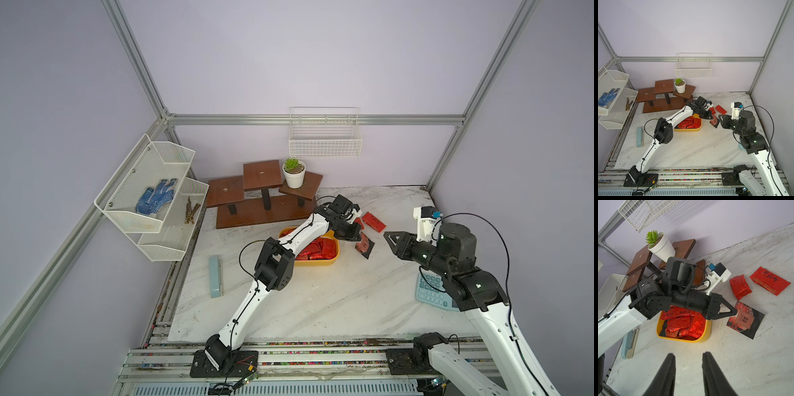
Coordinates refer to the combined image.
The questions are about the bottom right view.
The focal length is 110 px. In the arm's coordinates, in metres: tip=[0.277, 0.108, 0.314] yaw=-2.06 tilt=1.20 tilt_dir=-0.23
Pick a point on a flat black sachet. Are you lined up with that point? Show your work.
Flat black sachet: at (746, 319)
Where the gripper would land if lowered straight down: (749, 378)
Gap right in the picture ≈ 0.038 m (measured in the arm's xy plane; from this camera angle, the point appears left of the landing spot)
Gap up in the picture ≈ 0.133 m
Picture right, in the arm's axes = (cos(yaw), sin(yaw)) = (cos(-2.06), sin(-2.06)) = (-0.470, -0.883)
Picture up, in the arm's axes = (-sin(yaw), cos(yaw)) = (0.883, -0.470)
Move = gap right × picture right + gap up × picture up = 0.038 × (-0.470, -0.883) + 0.133 × (0.883, -0.470) = (0.100, -0.096) m
Goal = tip + move = (0.277, 0.108) + (0.100, -0.096) = (0.377, 0.012) m
Length of the move = √(0.100² + (-0.096)²) = 0.139 m
Lined up (within 0.02 m)? 0.139 ≥ 0.02, so no
